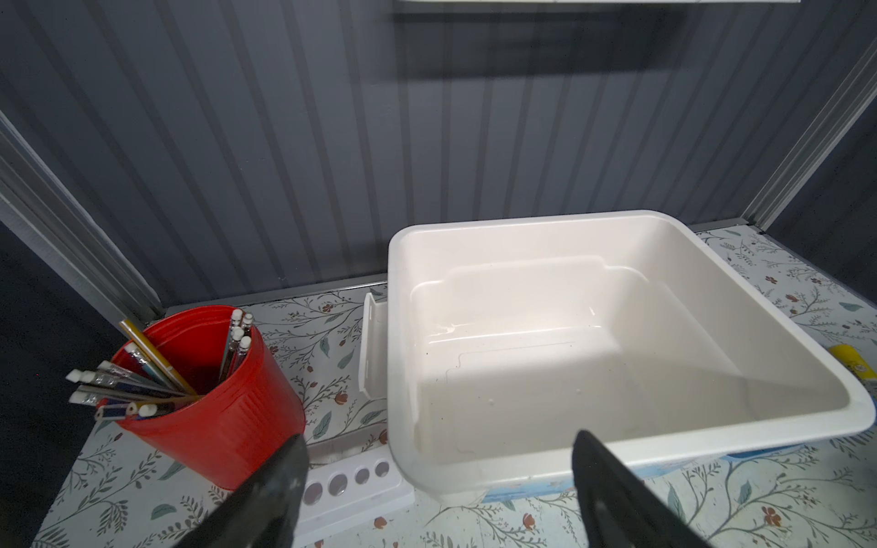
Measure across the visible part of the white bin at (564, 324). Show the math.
True size ≈ 34.7 cm
Opposite edges: (363, 376), (785, 316)
Size in pixels = √((785 - 363)² + (376 - 316)²) = 426 px
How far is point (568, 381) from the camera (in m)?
0.40
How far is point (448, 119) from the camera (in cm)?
42.0
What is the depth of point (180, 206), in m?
0.41
